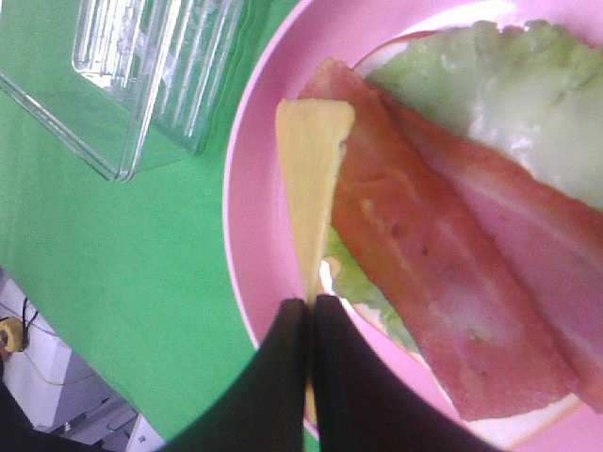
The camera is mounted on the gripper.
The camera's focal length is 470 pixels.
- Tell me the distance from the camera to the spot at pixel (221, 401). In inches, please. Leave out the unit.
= 2.9
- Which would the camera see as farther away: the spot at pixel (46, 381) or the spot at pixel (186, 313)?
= spot at pixel (46, 381)
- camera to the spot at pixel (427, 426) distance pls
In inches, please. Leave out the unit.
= 2.6
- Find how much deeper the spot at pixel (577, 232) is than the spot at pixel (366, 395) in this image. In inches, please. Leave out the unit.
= 2.3
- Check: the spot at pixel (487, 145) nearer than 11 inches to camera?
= yes
